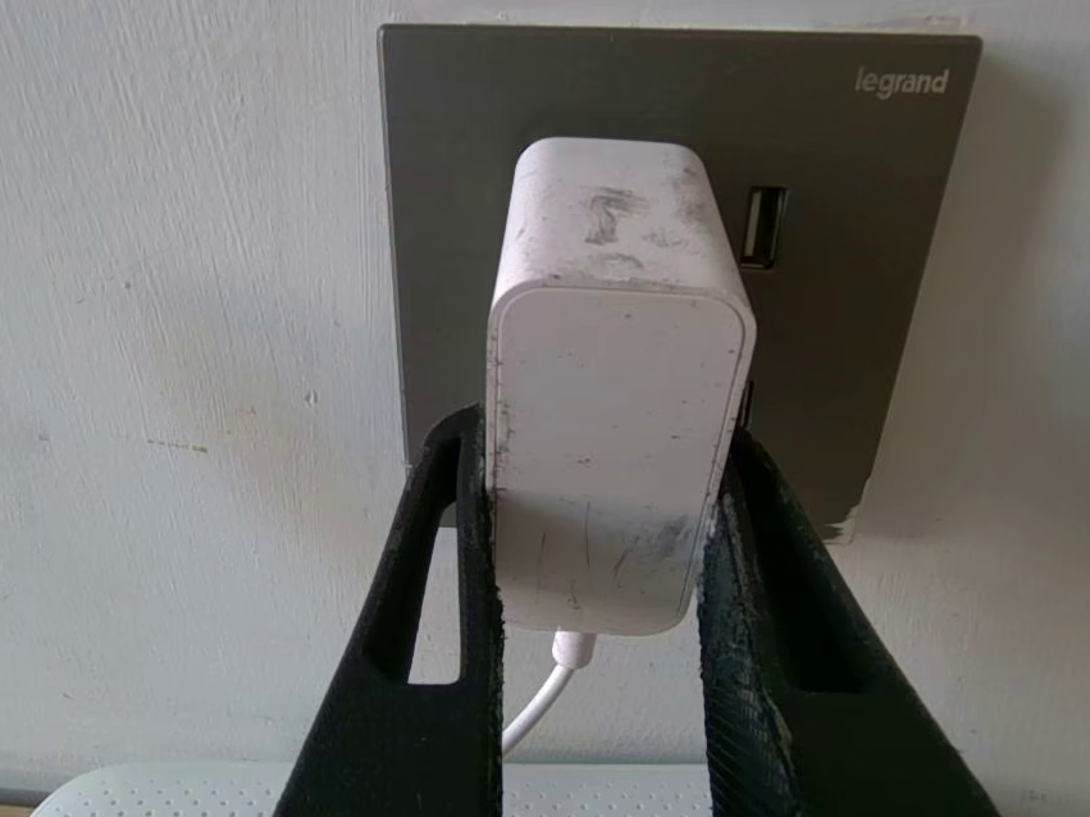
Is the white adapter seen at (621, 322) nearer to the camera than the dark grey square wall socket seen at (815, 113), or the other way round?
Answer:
the white adapter
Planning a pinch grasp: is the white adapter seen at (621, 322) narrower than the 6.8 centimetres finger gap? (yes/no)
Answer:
yes
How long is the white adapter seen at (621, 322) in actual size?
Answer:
7.5 centimetres
